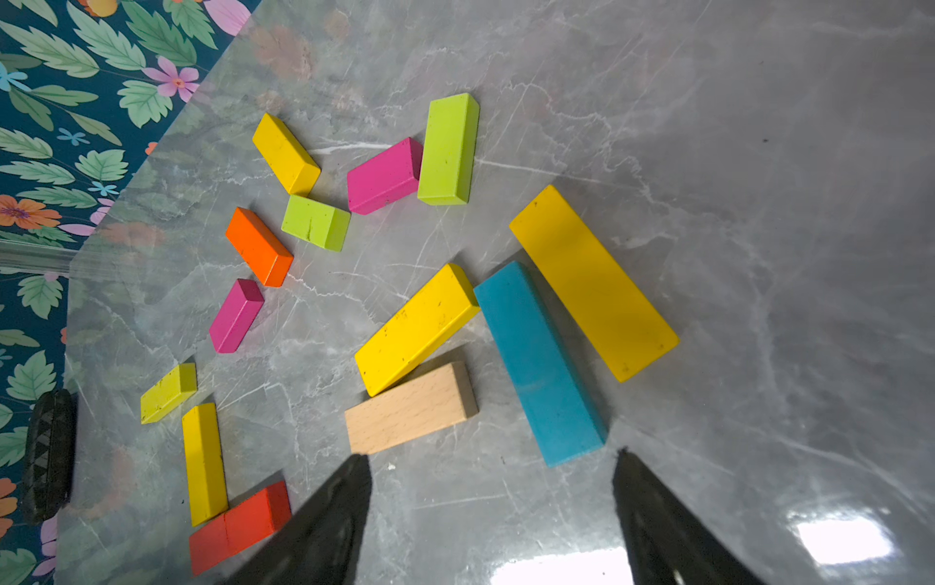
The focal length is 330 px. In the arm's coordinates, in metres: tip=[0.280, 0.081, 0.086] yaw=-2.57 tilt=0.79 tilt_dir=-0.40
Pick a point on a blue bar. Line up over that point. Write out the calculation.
Blue bar: at (538, 362)
Where the gripper would land: (548, 427)
Offset right in the picture ≈ -0.004 m
Offset up in the picture ≈ 0.027 m
Picture right, in the arm's axes = (cos(yaw), sin(yaw)) = (cos(-2.57), sin(-2.57)) = (-0.841, -0.541)
Picture up, in the arm's axes = (-sin(yaw), cos(yaw)) = (0.541, -0.841)
Move = offset right · picture right + offset up · picture up = -0.004 · (-0.841, -0.541) + 0.027 · (0.541, -0.841) = (0.018, -0.021) m
Goal = tip + move = (0.280, 0.081) + (0.018, -0.021) = (0.298, 0.060) m
Distance to move = √(0.018² + (-0.021)²) = 0.028 m
Lined up before moving (within 0.02 m)? 0.028 ≥ 0.02, so no
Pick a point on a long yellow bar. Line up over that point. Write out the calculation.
Long yellow bar: at (592, 283)
Where the gripper would land: (548, 427)
Offset right in the picture ≈ 0.021 m
Offset up in the picture ≈ 0.061 m
Picture right, in the arm's axes = (cos(yaw), sin(yaw)) = (cos(-2.57), sin(-2.57)) = (-0.841, -0.541)
Picture up, in the arm's axes = (-sin(yaw), cos(yaw)) = (0.541, -0.841)
Move = offset right · picture right + offset up · picture up = 0.021 · (-0.841, -0.541) + 0.061 · (0.541, -0.841) = (0.015, -0.063) m
Goal = tip + move = (0.280, 0.081) + (0.015, -0.063) = (0.295, 0.018) m
Distance to move = √(0.015² + (-0.063)²) = 0.065 m
Lined up before moving (within 0.02 m)? 0.065 ≥ 0.02, so no
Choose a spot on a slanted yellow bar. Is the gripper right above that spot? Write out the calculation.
Slanted yellow bar: at (414, 329)
Where the gripper would land: (548, 427)
Offset right in the picture ≈ -0.081 m
Offset up in the picture ≈ 0.043 m
Picture right, in the arm's axes = (cos(yaw), sin(yaw)) = (cos(-2.57), sin(-2.57)) = (-0.841, -0.541)
Picture up, in the arm's axes = (-sin(yaw), cos(yaw)) = (0.541, -0.841)
Move = offset right · picture right + offset up · picture up = -0.081 · (-0.841, -0.541) + 0.043 · (0.541, -0.841) = (0.091, 0.008) m
Goal = tip + move = (0.280, 0.081) + (0.091, 0.008) = (0.371, 0.089) m
Distance to move = √(0.091² + 0.008²) = 0.091 m
Lined up (within 0.02 m)? 0.091 ≥ 0.02, so no
